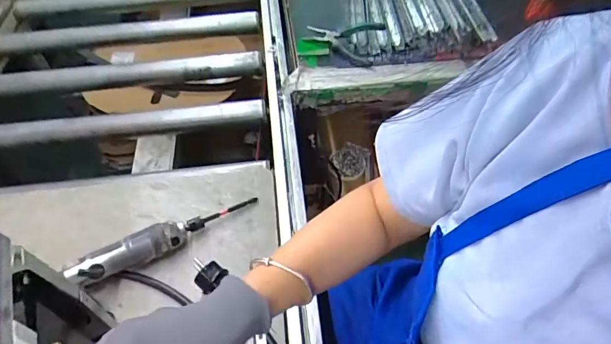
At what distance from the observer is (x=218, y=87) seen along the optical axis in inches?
41.56

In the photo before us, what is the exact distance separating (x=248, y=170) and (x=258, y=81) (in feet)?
1.499

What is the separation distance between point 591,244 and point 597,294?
0.082ft

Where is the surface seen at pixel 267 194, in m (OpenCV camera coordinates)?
(-0.056, 0.033, 0.628)

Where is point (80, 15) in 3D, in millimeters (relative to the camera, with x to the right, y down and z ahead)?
(-570, -397, 1071)

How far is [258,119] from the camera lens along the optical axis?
30.65 inches

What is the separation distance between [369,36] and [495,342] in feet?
2.150

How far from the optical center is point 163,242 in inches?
21.54

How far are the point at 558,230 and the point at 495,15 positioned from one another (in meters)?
1.021

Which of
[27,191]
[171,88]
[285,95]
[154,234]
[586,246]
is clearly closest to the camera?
[586,246]

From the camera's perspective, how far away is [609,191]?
0.207 m

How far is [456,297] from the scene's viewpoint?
282 millimetres

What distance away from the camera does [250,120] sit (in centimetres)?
78.3

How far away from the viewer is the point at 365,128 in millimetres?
1077

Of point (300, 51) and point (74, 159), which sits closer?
point (300, 51)

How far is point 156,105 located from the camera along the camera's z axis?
1074 mm

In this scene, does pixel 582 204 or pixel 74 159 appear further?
pixel 74 159

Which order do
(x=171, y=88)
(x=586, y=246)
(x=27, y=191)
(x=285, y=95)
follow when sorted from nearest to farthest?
(x=586, y=246) < (x=27, y=191) < (x=285, y=95) < (x=171, y=88)

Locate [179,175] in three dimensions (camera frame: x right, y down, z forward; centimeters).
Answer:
(-19.9, 0.6, 66.9)

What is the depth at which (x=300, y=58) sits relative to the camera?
2.596 feet

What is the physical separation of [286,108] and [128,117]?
28.7 cm

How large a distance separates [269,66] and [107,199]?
1.296 ft

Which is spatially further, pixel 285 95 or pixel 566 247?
pixel 285 95
